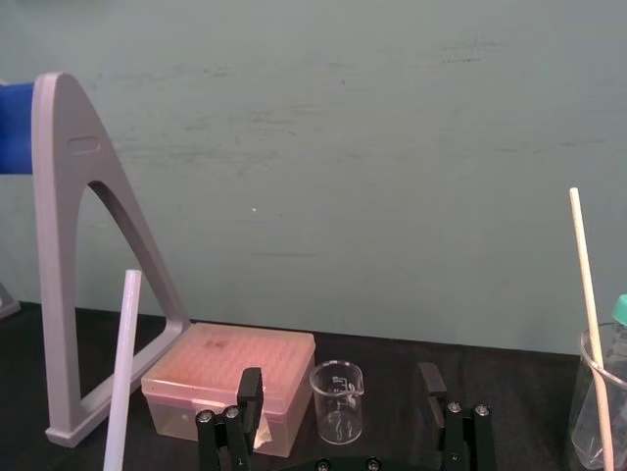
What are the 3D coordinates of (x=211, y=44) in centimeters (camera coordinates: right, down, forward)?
(-17.1, -31.7, 61.6)

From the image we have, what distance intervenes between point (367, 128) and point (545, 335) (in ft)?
1.499

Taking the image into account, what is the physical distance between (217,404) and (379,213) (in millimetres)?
445

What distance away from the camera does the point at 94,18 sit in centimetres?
64.5

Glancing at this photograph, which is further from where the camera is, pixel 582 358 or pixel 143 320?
pixel 143 320

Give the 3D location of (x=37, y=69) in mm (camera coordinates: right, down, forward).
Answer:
(-515, -317, 704)

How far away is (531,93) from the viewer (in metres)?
0.534

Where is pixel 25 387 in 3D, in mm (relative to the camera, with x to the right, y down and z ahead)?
(-280, 140, 368)

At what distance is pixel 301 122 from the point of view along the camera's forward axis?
24.63 inches

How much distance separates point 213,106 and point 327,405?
54.3cm

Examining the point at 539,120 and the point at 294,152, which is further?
the point at 294,152

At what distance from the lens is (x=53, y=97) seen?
10.58 inches

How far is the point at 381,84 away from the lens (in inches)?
22.74

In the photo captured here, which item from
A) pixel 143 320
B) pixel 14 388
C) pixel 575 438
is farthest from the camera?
pixel 143 320

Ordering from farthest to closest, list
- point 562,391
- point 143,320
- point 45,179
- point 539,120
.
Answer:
point 539,120 → point 143,320 → point 562,391 → point 45,179

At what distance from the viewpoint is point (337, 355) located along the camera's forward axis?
384 mm

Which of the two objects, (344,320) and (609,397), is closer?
(609,397)

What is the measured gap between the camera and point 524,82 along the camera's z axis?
532 millimetres

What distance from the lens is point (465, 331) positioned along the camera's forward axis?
0.682 m

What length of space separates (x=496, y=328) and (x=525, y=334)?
4.8cm

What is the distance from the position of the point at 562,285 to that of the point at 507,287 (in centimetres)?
8.1

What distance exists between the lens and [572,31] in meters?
0.500

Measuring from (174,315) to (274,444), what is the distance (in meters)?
0.197
